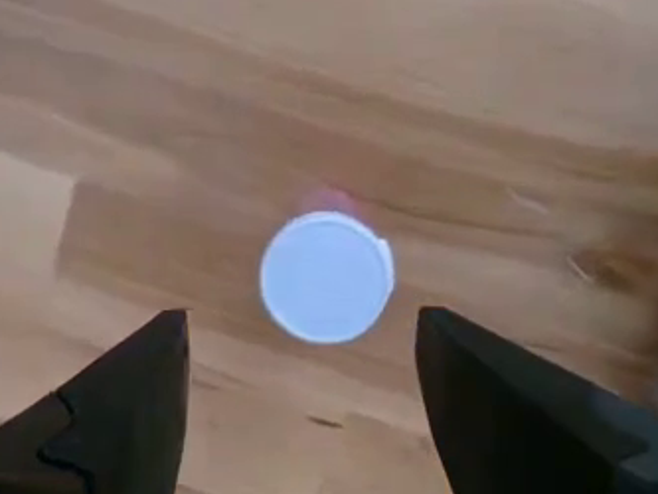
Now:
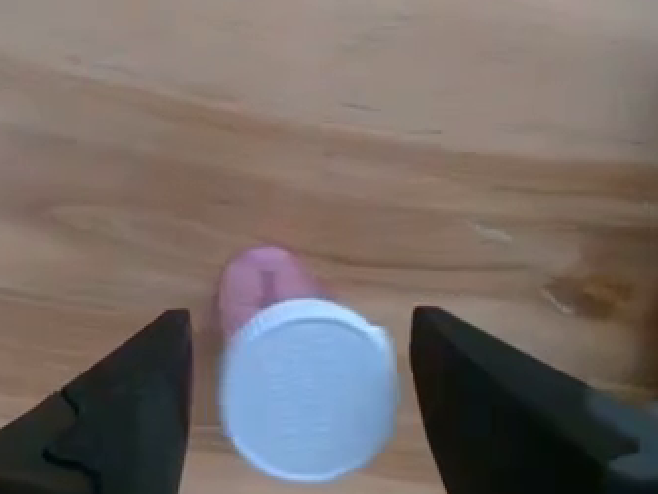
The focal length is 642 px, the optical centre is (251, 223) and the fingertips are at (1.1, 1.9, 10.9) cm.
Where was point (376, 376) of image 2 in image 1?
[375, 274]
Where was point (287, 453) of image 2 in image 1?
[309, 320]
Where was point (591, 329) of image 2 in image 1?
[610, 297]
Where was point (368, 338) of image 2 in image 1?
[374, 247]
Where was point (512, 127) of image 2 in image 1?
[558, 113]
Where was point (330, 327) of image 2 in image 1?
[342, 228]
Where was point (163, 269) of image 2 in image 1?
[247, 195]
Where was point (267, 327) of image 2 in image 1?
[298, 225]
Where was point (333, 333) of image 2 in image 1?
[343, 233]
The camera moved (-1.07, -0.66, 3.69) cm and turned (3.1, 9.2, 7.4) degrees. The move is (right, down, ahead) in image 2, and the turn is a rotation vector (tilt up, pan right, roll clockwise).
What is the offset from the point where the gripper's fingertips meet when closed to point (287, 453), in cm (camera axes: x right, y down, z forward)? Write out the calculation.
In image 1: (309, 320)
Lens distortion: small
Corrected for the turn = (309, 320) rotated by (-3.1, -9.2, -7.4) degrees = (220, 354)
Shift in y = 354 - 453 = -99 px
Pixels from centre = 354 - 223 = 131 px
Depth = (focal length · move down - pixels from centre · move ahead) / shift = (642 · (-0.66) - 131 · 3.69) / (-99) = (-423.72 - 483.39) / (-99) = -907.11 / (-99) = 9.2 cm
Right of the camera = (x - centre x) · depth / focal length = (287 - 251) · 9.2 / 642 = 0.5 cm
Down from the camera = (y - centre y) · depth / focal length = (453 - 223) · 9.2 / 642 = 3.3 cm
From the fingertips = (right, down, depth) - fingertips = (0.5, 3.3, 9.2) - (1.1, 1.9, 10.9) = (-0.6, 1.4, -1.7) cm
Between the fingers? yes
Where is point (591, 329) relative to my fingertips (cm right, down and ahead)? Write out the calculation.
In image 1: (610, 297)
Lens distortion: small
Corrected for the turn = (610, 297) rotated by (-3.1, -9.2, -7.4) degrees = (495, 288)
Shift in x = 495 - 591 = -96 px
Pixels from centre = 495 - 251 = 244 px
Depth = (focal length · move right - pixels from centre · move ahead) / shift = (642 · (-1.07) - 244 · 3.69) / (-96) = (-686.94 - 900.36) / (-96) = -1587.3 / (-96) = 16.5 cm
Right of the camera = (x - centre x) · depth / focal length = (591 - 251) · 16.5 / 642 = 8.7 cm
Down from the camera = (y - centre y) · depth / focal length = (329 - 223) · 16.5 / 642 = 2.7 cm
From the fingertips = (right, down, depth) - fingertips = (8.7, 2.7, 16.5) - (1.1, 1.9, 10.9) = (7.6, 0.8, 5.6) cm
Between the fingers? no
